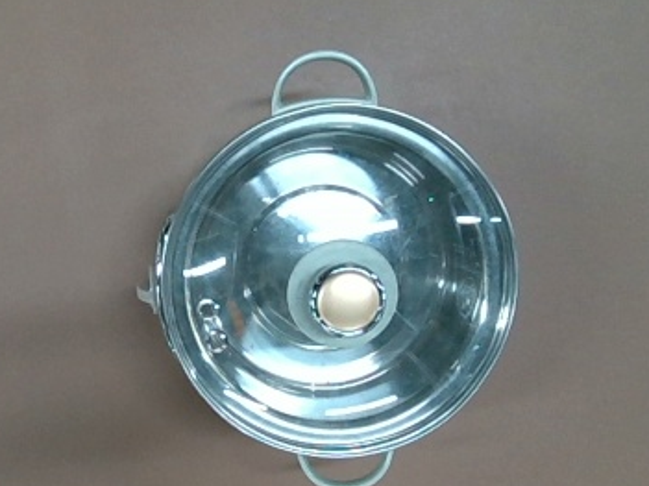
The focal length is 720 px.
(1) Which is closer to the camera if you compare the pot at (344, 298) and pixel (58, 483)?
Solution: The nearer one is the pot at (344, 298).
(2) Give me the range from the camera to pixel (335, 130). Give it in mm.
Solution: That's 498 millimeters.
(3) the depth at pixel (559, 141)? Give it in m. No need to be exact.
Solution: The camera is 0.63 meters from pixel (559, 141).
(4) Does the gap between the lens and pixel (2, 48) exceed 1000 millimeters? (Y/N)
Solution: N
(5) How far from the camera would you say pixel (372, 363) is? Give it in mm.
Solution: 562 millimeters, roughly.
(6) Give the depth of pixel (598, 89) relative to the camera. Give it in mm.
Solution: It's about 629 millimeters away.
